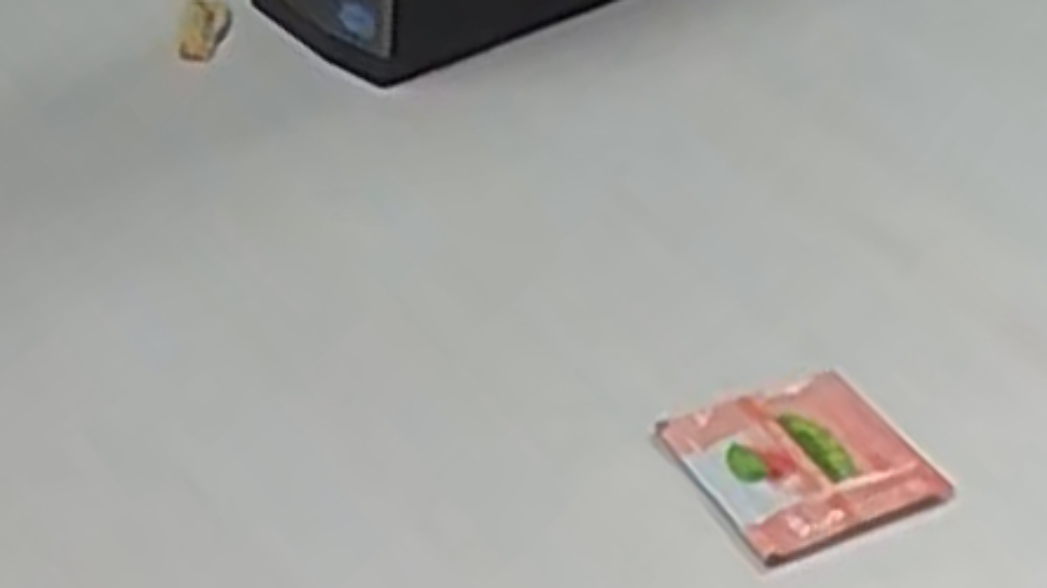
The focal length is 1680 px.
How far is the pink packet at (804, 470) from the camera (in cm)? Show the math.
Endpoints: (655, 429), (953, 494)
Physical size ≈ 10.1 cm
Size in pixels = sqrt((953 - 655)^2 + (494 - 429)^2) = 305 px
Depth = focal length * physical size / size in pixels = 1680 * 10.1 / 305 = 55.6 cm
